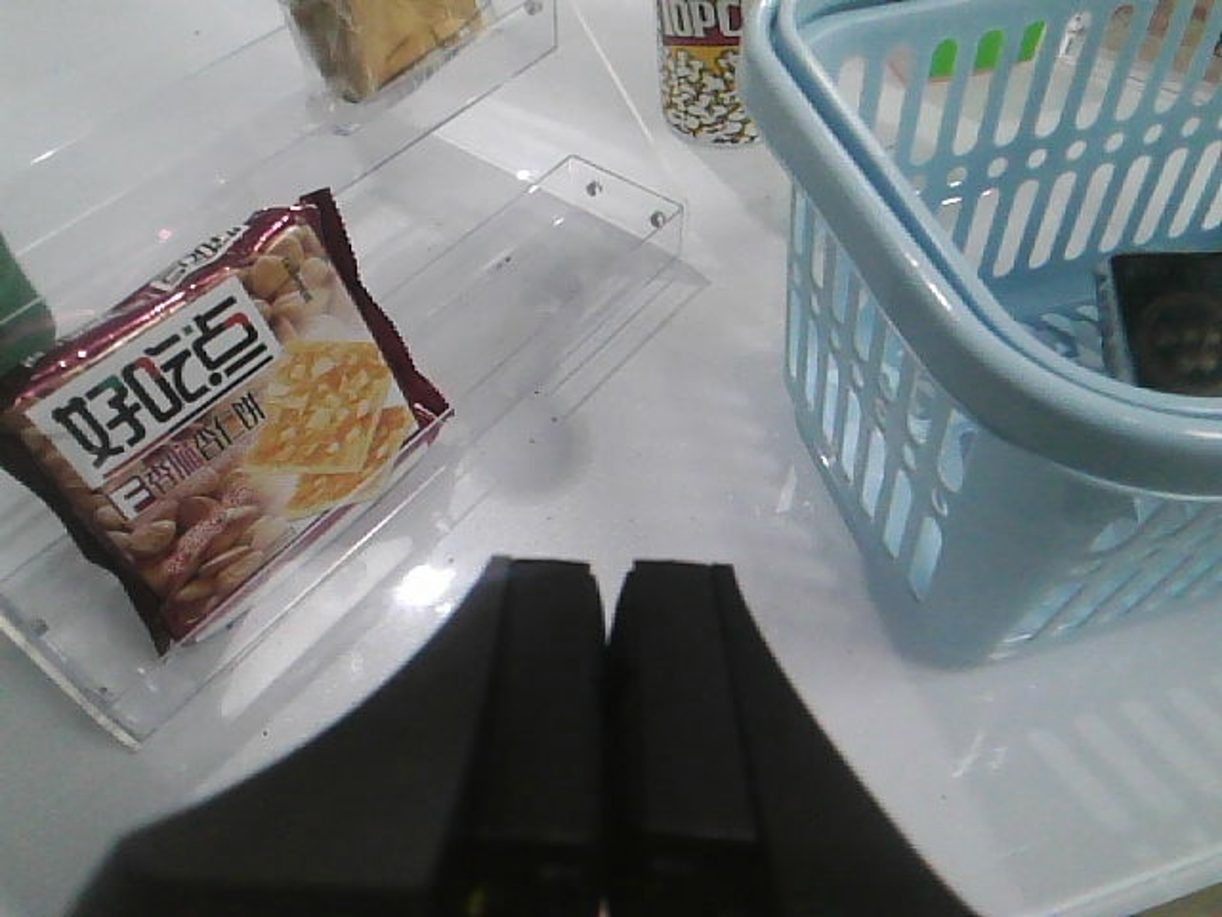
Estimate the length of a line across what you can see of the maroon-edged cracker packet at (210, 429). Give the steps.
Physical size ≈ 13.7 cm
Edge pixels: (67, 527), (383, 313)
Size in the image = √((383 - 67)² + (527 - 313)²) = 382 px
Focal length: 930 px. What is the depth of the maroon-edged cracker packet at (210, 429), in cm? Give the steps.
Depth = focal length · physical size / size in the image = 930 · 13.7 / 382 = 33.4 cm
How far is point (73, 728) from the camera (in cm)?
35.4
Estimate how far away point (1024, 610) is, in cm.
30.8
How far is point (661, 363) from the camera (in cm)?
46.2
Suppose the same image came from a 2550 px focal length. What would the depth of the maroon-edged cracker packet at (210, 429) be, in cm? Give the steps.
Depth = focal length · physical size / size in the image = 2550 · 13.7 / 382 = 91.5 cm
